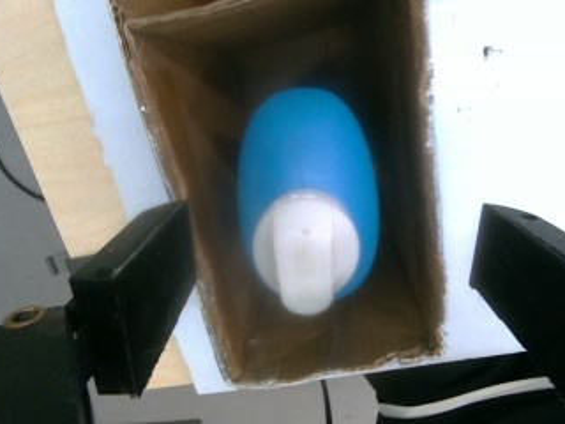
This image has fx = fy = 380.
(1) How far away from the viewer does the surface at <9, 304> sit?
a. 117.1 centimeters
b. 225.2 centimeters
Solution: a. 117.1 centimeters
(2) 7 centimeters — is the surface at <369, 352> closer than that to the camera?
a. Yes
b. No
Solution: b. No
(3) I need the actual distance from the surface at <309, 55> to the surface at <369, 352>, not the on-screen one.
a. 72.7 centimeters
b. 20.5 centimeters
c. 38.6 centimeters
d. 10.9 centimeters
Solution: b. 20.5 centimeters
(4) Calculate the distance from the surface at <223, 225> to the surface at <189, 315>.
a. 19.2 centimeters
b. 4.6 centimeters
c. 7.4 centimeters
d. 11.9 centimeters
Solution: a. 19.2 centimeters
(5) Which one is more distant from the lens: the surface at <309, 55> or the surface at <60, 212>?
a. the surface at <60, 212>
b. the surface at <309, 55>
Solution: a. the surface at <60, 212>
